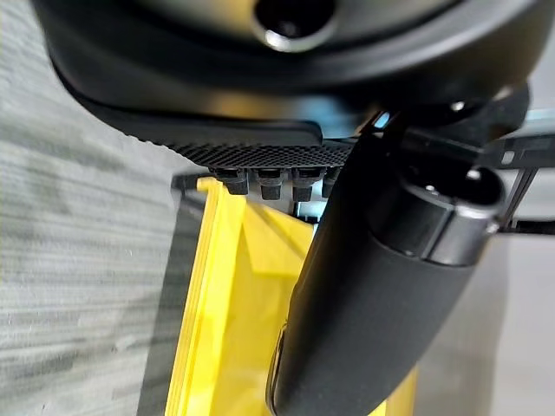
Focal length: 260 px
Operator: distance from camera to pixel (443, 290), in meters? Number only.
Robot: 0.061
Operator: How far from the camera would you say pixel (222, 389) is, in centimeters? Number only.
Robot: 62.5
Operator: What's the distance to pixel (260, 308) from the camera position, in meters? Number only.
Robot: 0.723
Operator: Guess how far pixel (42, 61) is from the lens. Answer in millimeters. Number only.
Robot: 492
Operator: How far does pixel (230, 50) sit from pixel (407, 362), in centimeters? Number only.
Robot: 8.6
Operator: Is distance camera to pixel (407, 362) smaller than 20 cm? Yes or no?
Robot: Yes.
